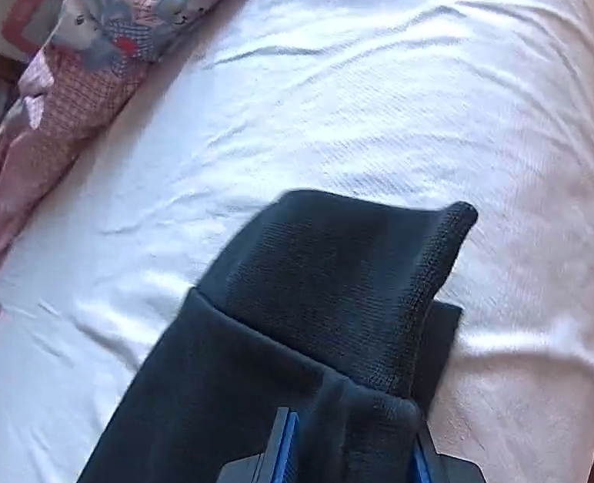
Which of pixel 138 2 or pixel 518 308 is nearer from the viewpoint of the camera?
pixel 518 308

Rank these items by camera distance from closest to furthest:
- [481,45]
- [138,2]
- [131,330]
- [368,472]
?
1. [368,472]
2. [481,45]
3. [131,330]
4. [138,2]

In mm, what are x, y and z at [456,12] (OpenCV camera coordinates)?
(75, -117, 210)

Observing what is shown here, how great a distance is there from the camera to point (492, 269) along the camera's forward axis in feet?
0.500

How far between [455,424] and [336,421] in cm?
4.3

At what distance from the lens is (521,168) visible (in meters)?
0.168

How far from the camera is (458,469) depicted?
8.8 centimetres

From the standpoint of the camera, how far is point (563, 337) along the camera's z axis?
0.150 meters

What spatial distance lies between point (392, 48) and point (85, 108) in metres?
0.430

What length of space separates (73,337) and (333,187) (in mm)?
241

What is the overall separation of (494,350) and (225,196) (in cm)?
16.0

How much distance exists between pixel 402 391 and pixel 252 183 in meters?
0.149

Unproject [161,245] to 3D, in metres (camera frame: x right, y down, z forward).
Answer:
(-0.081, 0.001, 0.277)

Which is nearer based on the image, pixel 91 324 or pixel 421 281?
pixel 421 281

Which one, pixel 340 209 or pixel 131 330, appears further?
pixel 131 330

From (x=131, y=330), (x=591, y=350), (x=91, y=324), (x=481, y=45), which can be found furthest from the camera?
(x=91, y=324)

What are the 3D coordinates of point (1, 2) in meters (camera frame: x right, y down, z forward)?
(-1.408, -1.169, 1.722)

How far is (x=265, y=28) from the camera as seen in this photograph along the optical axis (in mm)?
336

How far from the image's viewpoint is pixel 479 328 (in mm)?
144

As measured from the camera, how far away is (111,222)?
14.41 inches

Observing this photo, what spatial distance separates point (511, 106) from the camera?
0.586 feet

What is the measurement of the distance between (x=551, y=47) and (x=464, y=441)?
0.183 m

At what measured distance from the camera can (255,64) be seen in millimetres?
313
